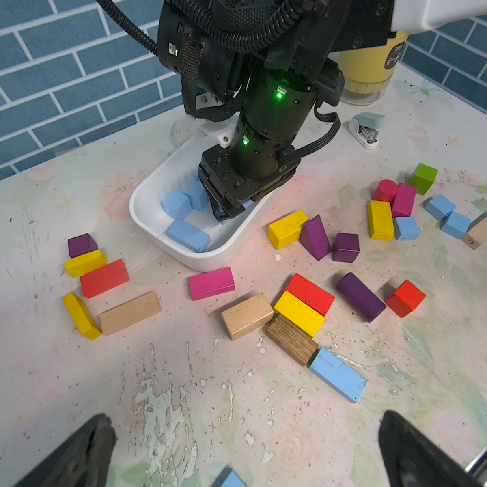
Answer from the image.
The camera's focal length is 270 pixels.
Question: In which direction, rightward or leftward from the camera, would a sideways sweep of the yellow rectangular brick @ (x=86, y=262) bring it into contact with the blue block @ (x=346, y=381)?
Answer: rightward

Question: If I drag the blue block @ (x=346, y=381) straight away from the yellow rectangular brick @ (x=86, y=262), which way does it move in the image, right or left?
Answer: right

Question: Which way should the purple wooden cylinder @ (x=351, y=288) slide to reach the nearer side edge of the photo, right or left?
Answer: right

